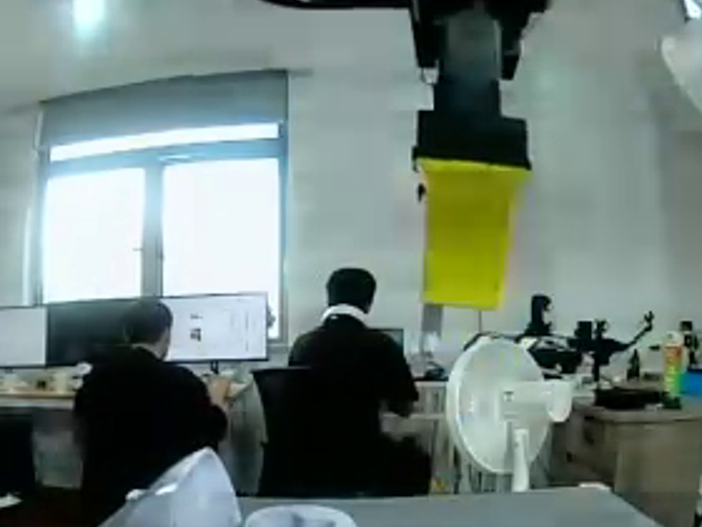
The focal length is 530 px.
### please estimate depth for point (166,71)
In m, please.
2.853 m.

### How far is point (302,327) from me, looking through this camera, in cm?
289.0 cm.

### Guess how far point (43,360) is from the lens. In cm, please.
228.4 cm.

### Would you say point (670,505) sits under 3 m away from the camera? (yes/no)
Yes.

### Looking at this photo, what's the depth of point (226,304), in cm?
241.7 cm.

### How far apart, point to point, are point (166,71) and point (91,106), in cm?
58.1 cm.

